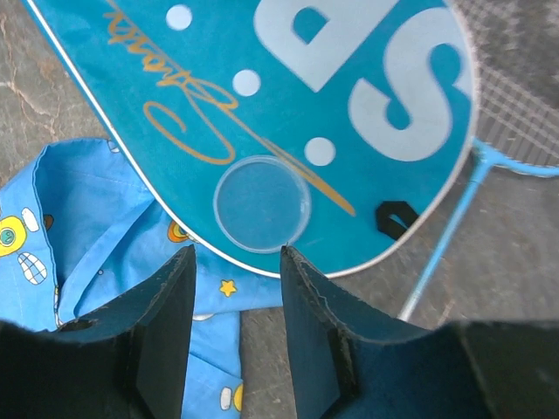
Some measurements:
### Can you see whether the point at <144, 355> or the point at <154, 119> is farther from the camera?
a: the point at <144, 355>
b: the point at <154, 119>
b: the point at <154, 119>

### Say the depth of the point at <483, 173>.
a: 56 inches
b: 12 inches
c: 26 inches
b: 12 inches

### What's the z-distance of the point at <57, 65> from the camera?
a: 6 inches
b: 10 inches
b: 10 inches

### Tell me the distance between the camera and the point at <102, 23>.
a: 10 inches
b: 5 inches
a: 10 inches

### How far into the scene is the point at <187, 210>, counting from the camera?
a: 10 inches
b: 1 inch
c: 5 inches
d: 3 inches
a: 10 inches

